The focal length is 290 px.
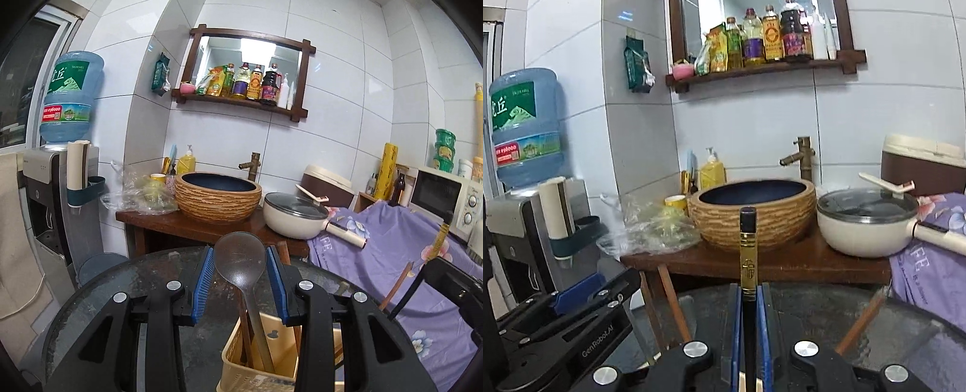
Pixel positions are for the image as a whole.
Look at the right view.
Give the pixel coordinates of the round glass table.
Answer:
(952, 365)

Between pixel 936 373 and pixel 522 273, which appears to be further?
pixel 522 273

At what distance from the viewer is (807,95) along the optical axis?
1013mm

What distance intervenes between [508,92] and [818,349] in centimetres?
102.5

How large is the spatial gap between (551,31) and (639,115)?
55.0 cm

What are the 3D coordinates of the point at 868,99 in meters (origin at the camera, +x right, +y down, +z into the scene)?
(0.515, -0.361, 0.934)

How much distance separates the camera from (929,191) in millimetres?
711

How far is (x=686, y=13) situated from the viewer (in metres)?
1.099

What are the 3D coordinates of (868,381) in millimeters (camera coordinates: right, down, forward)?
(40, 52, 63)

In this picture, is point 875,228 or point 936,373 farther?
point 875,228

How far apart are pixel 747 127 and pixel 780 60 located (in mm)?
297

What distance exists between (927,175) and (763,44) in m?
0.702

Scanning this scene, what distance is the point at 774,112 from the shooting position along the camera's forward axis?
3.521 feet

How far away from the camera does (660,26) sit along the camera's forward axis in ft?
3.635

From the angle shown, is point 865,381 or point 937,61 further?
point 937,61

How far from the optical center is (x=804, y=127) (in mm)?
1048

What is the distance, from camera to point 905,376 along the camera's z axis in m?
0.056

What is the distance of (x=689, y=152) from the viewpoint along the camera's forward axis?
4.051 feet
